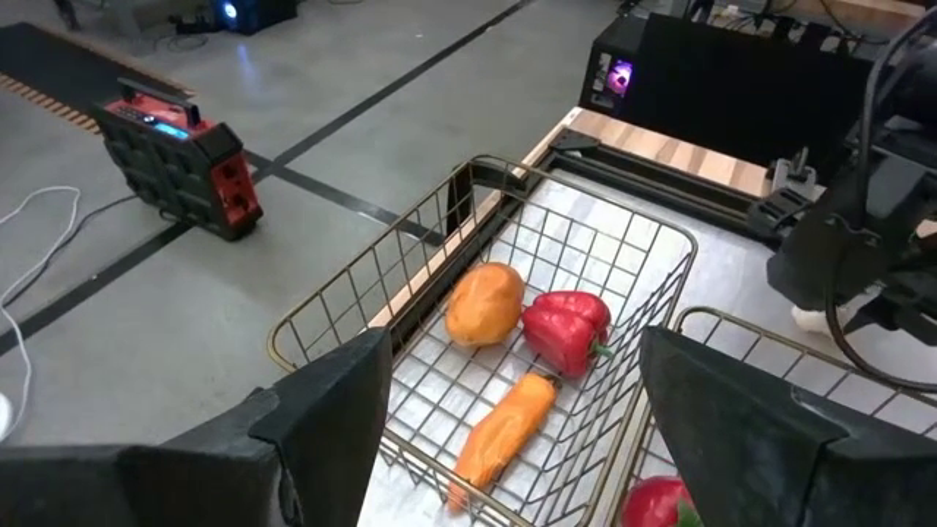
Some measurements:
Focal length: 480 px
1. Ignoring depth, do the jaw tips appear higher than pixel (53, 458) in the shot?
Yes.
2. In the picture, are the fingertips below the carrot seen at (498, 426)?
No.
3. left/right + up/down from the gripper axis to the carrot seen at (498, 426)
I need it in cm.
0.8 cm right; 17.9 cm down.
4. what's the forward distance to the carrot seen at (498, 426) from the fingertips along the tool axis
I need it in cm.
19.9 cm forward.
